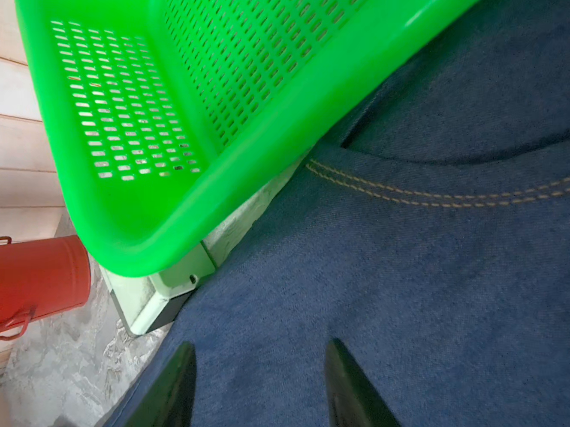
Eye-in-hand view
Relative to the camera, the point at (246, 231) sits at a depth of 21 centimeters.
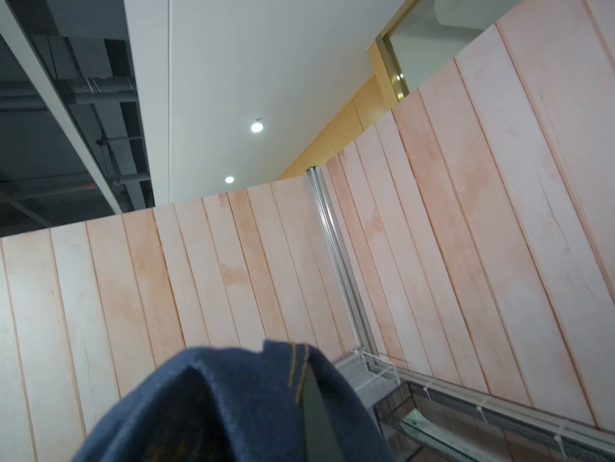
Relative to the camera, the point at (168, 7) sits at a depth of 107 centimeters.
